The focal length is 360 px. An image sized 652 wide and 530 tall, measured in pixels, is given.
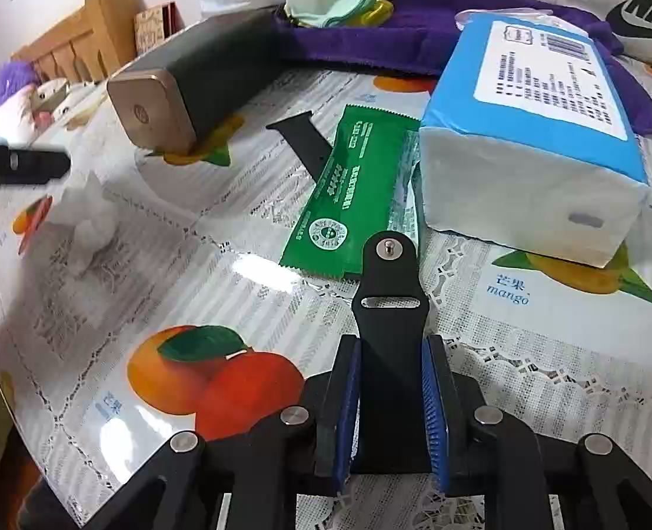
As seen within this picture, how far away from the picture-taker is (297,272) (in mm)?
153

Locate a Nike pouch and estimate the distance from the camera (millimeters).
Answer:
[649,2], 196 millimeters

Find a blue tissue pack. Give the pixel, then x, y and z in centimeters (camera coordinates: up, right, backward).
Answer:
(537, 137), at (4.4, 7.0, -10.2)

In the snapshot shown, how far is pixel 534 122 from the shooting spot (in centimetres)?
10.5

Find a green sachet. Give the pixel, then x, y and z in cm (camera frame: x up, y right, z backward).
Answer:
(353, 196), at (3.1, 1.2, -16.4)

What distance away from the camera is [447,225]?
0.148m

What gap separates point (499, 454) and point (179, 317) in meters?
0.135

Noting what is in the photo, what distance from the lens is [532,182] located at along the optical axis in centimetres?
11.0

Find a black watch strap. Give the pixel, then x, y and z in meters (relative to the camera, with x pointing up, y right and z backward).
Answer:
[390,302], at (-0.014, 0.023, -0.130)

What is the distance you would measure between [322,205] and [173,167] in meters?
0.123

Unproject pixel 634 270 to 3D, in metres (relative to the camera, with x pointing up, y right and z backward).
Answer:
(-0.004, 0.139, -0.121)

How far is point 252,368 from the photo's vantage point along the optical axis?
13.2cm

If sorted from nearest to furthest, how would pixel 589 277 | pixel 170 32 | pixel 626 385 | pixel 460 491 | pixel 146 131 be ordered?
pixel 460 491 < pixel 626 385 < pixel 589 277 < pixel 146 131 < pixel 170 32

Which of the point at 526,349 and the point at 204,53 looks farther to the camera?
the point at 204,53

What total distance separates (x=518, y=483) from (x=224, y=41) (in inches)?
10.81

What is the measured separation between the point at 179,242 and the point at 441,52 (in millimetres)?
213

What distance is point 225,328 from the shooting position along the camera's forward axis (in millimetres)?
144

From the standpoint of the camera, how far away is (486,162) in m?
0.114

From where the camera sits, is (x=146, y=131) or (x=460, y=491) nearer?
(x=460, y=491)

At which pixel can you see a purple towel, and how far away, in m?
(413, 37), 0.217 m

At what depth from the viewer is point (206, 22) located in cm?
24.4

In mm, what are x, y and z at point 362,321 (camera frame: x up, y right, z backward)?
(-20, 12, -124)
